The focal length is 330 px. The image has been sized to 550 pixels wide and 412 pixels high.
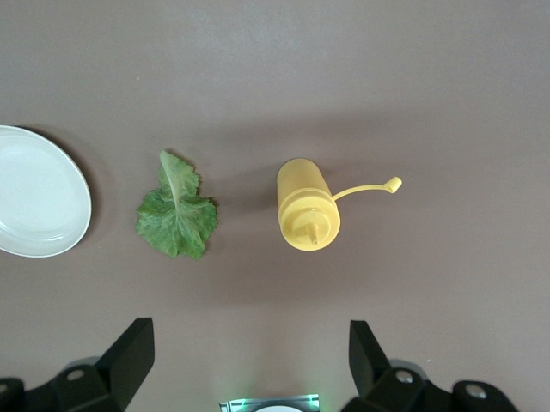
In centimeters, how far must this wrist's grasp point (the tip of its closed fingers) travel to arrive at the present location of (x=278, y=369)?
53.0

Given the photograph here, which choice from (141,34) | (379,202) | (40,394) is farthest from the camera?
(379,202)

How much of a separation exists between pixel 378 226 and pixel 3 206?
1.877ft

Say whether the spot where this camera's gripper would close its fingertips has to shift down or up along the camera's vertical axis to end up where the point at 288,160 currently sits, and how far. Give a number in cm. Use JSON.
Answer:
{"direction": "up", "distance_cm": 12.8}

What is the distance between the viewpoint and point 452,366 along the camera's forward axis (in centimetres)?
63.3

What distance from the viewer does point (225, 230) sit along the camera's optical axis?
1.711 feet

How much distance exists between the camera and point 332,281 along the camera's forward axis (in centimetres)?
55.7

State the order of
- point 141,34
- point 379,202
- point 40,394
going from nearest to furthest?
point 40,394, point 141,34, point 379,202

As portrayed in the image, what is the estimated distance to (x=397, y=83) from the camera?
443mm

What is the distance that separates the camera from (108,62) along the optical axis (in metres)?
0.429

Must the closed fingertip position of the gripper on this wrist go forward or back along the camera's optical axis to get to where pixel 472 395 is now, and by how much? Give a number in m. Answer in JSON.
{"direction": "back", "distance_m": 0.070}

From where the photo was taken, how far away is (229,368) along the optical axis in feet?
2.063

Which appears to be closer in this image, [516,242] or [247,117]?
[247,117]

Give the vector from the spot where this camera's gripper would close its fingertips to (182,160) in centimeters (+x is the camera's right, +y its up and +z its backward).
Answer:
(-11.9, 12.3, -29.1)

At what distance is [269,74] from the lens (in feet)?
1.432

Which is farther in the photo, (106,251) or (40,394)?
(106,251)

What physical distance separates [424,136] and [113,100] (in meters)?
0.433

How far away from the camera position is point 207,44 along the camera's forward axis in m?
0.422

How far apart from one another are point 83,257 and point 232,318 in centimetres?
26.6

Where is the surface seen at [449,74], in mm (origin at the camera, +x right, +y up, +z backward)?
(229, 178, -439)

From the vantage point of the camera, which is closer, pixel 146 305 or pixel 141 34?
pixel 141 34

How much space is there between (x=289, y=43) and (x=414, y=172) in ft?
0.832

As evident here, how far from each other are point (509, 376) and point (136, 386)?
769mm

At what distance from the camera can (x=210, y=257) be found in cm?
53.8

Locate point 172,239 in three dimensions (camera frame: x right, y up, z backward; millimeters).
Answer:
(-160, -50, -509)

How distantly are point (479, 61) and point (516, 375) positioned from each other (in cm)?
59.7

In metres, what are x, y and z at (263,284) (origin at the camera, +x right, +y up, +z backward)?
(-0.023, -0.130, -0.559)
